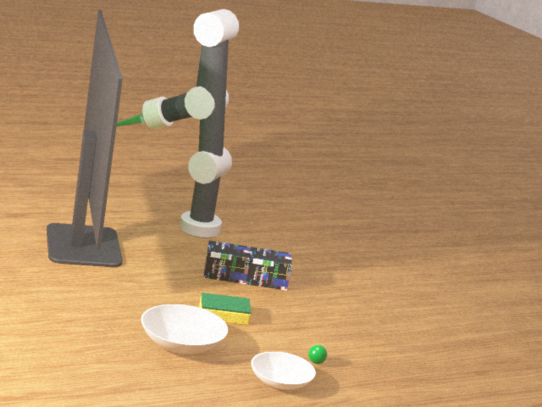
Measured from the camera, pixel (221, 90) sits behind the ball at (318, 354) by 46 cm.
Straight-line distance, the monitor at (93, 167) to the bowl at (184, 328): 46 cm.
The distance from the ball at (318, 354) to pixel (237, 270) is 40 cm.
The sponge at (227, 307) sits 259 cm from the camera.
In this image, the depth of the bowl at (184, 328) is roughly 251 cm.
The monitor at (93, 167) lies at roughly 273 cm from the camera.
